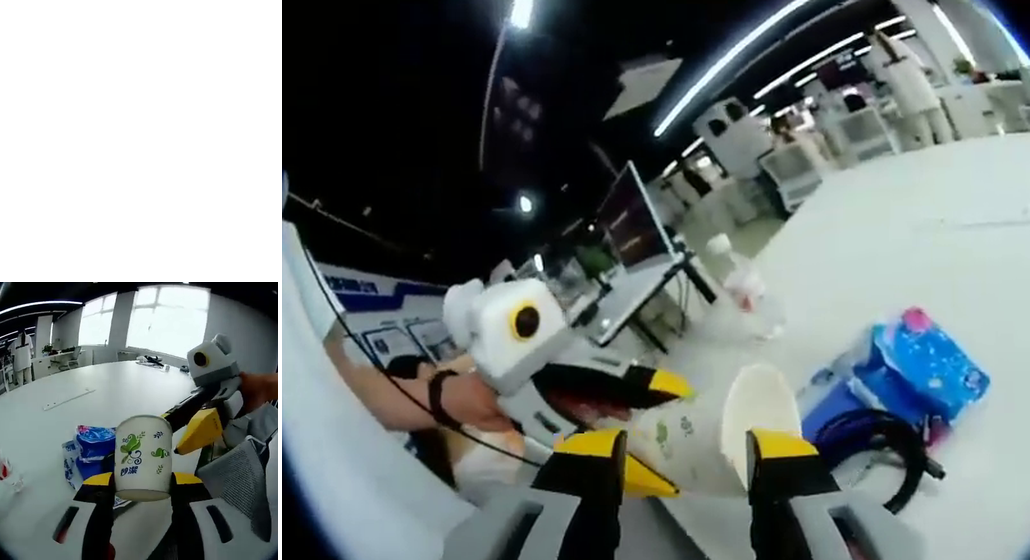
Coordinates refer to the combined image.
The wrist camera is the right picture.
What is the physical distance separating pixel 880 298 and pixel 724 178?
13.063 feet

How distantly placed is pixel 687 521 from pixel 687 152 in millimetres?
4817

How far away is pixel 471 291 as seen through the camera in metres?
0.167

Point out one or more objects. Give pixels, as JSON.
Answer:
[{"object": "looped black cable", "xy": [882, 444]}]

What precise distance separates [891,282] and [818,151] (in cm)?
213.1

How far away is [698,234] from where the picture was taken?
4.392m

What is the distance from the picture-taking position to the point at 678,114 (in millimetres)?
3981

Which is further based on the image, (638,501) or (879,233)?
(879,233)

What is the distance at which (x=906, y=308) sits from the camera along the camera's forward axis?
9.04 inches

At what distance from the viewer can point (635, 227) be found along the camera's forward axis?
0.673m

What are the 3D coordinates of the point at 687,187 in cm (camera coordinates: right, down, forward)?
(50.5, -157.2, 436.7)

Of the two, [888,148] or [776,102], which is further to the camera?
[776,102]

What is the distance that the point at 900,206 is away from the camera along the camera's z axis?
1.289ft

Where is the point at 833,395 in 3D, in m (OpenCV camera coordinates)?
(0.184, 0.119, 0.219)

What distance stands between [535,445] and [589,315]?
668 millimetres

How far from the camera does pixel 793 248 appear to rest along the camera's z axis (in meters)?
0.600

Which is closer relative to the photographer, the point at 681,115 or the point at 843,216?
the point at 843,216

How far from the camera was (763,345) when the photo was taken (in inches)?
15.42
